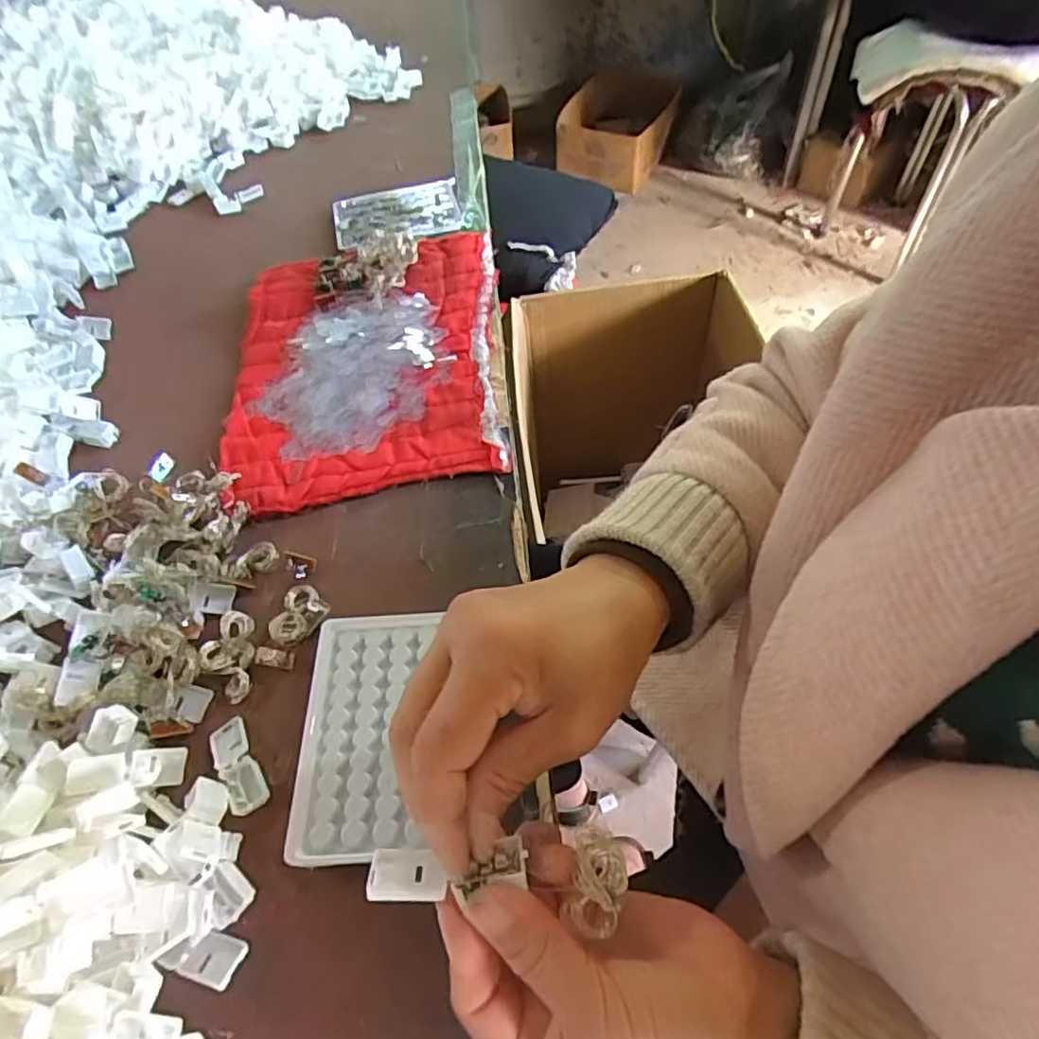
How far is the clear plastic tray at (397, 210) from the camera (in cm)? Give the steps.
Opposite edges: (334, 228), (459, 205)
Physical size: about 13.5 cm
Size in the image = sqrt((459 - 334)^2 + (228 - 205)^2) = 127 px
Focal length: about 630 px
Distance = focal length * physical size / size in the image = 630 * 13.5 / 127 = 67.0 cm
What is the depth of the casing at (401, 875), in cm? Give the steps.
Opposite edges: (367, 878), (447, 878)
Physical size: about 2.9 cm
Size in the image = 447 - 367 = 80 px
Distance = focal length * physical size / size in the image = 630 * 2.9 / 80 = 22.8 cm
